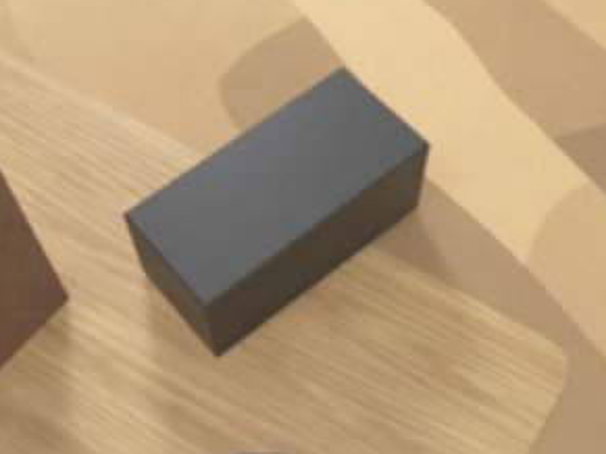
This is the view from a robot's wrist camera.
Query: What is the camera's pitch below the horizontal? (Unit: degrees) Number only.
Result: 59
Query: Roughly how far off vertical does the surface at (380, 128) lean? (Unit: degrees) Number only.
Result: 90
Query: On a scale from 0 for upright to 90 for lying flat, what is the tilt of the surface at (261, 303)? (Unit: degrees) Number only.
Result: 0
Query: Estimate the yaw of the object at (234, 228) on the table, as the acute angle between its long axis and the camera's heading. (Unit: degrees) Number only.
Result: 51
